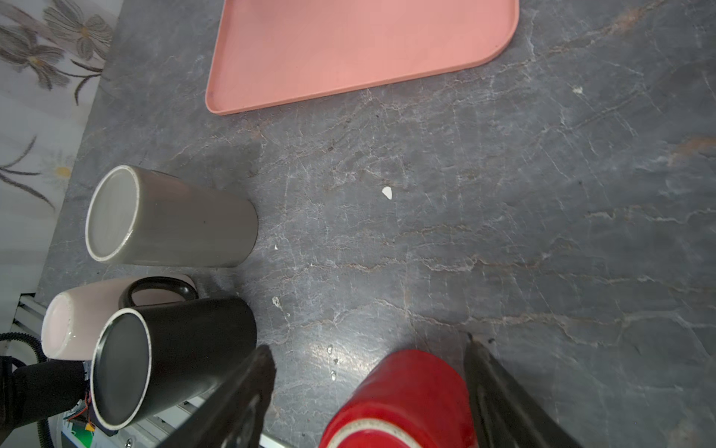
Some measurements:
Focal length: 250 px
* **the point at (353, 296) or the red mug near (403, 396) in front:** the red mug near (403, 396)
* **the point at (105, 400) range from camera:** 0.194 m
* **camera range to the point at (477, 425):** 0.085 m
* **the point at (346, 349) vs the point at (321, 125) nearer camera:** the point at (346, 349)
* **farther from lens, the point at (535, 426) or the point at (416, 413):** the point at (416, 413)
